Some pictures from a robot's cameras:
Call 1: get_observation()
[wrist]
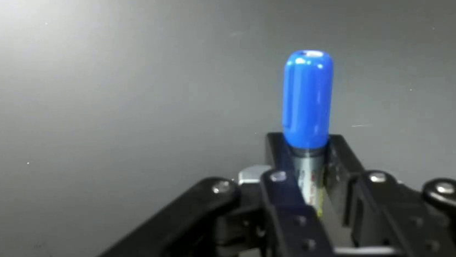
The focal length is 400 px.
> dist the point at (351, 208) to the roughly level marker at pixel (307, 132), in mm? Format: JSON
{"estimate_mm": 36}
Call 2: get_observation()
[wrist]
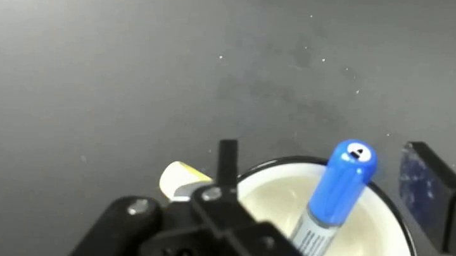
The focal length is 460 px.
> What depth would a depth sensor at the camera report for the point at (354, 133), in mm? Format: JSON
{"estimate_mm": 283}
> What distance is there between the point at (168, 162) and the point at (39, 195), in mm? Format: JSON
{"estimate_mm": 83}
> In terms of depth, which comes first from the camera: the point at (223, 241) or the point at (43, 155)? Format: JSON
{"estimate": "point at (223, 241)"}
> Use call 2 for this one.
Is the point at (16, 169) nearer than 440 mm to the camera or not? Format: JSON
{"estimate": true}
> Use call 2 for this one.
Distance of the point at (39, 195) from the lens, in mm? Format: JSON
{"estimate_mm": 293}
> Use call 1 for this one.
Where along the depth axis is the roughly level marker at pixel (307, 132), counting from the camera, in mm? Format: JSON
{"estimate_mm": 160}
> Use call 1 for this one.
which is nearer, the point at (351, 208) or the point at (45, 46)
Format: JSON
{"estimate": "point at (351, 208)"}
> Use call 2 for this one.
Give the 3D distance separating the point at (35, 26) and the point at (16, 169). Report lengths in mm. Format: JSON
{"estimate_mm": 93}
